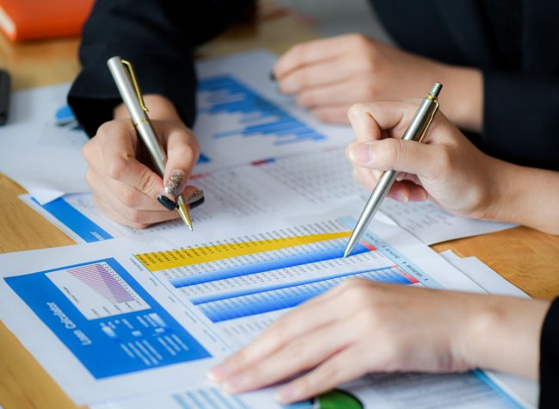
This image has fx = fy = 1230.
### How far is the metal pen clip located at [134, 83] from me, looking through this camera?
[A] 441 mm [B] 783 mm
B

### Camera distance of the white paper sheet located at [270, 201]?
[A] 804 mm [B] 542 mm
A

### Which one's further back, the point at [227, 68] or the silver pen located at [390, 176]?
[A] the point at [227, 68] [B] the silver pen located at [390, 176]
A

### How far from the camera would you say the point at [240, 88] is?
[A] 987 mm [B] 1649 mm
A

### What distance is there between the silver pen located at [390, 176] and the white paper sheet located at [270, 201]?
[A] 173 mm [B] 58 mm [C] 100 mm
C

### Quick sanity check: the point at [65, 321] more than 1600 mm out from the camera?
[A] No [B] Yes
A

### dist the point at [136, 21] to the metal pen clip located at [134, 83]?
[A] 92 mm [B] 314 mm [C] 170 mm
C

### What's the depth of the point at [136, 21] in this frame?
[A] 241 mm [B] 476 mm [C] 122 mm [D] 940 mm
D

